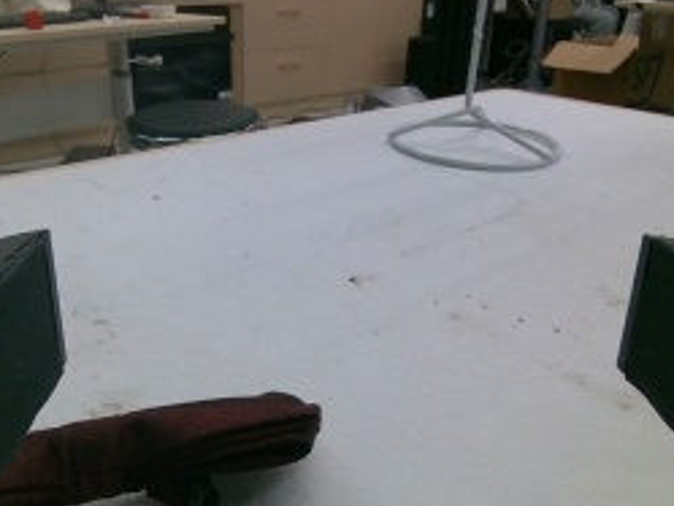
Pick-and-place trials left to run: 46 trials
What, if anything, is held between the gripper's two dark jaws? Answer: Nothing is held between the jaws, which are wide apart.
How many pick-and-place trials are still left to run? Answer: There are 46 trials left to run.
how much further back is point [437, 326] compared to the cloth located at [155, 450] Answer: I'd say 10.2 cm.
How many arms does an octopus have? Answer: An octopus has eight arms.
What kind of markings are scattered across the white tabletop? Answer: Small dark specks and smudges
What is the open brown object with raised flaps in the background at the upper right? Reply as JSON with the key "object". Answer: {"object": "cardboard box"}
